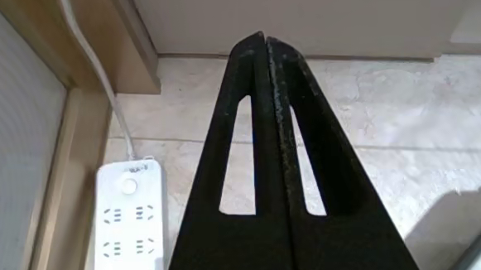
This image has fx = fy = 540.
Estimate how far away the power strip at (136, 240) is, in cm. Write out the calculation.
Physical span ~ 9.5 cm
Edges: (94, 240), (164, 240)
Span in the image = 164 - 94 = 70 px
Depth = focal length * physical span / span in the image = 540 * 9.5 / 70 = 73.3 cm
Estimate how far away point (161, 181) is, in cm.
73.6
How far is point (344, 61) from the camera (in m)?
0.783
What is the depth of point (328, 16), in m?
0.682
